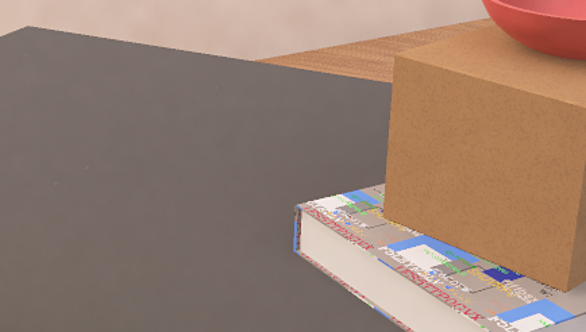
Query: I need the actual distance from point (446, 56) to the bowl at pixel (583, 4), not the on-screen one.
Result: 85 millimetres
Query: Which would the camera see as farther away: the box at pixel (562, 146) or the bowl at pixel (583, 4)?
Result: the bowl
Query: what is the distance from camera to point (374, 139) minus the distance to point (446, 56)
Result: 191 millimetres
Query: How far into the scene is point (501, 267), counting from the camera?
Result: 456 millimetres
Query: Tell me the distance between the box at pixel (562, 146) and point (501, 267).
Result: 62 millimetres
Query: camera to point (563, 161) distance pls
Result: 422 millimetres
Query: How far is point (432, 305) from me, looking through this camera?
Result: 438 millimetres
